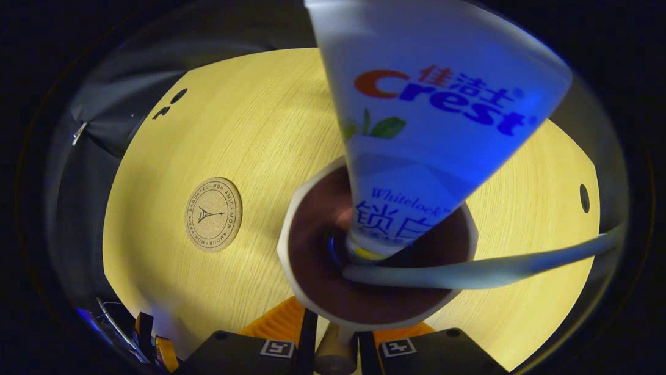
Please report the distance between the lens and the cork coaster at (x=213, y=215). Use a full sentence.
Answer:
Looking through the camera, the cork coaster at (x=213, y=215) is about 0.192 m away.
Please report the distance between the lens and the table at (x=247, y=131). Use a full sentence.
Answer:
Looking through the camera, the table at (x=247, y=131) is about 0.223 m away.
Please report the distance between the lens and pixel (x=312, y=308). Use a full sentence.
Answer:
Looking through the camera, pixel (x=312, y=308) is about 0.068 m away.
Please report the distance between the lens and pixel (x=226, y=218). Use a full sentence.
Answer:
Looking through the camera, pixel (x=226, y=218) is about 0.188 m away.
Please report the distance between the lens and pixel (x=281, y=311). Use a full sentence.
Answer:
Looking through the camera, pixel (x=281, y=311) is about 0.093 m away.
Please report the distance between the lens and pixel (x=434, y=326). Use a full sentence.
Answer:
Looking through the camera, pixel (x=434, y=326) is about 0.122 m away.
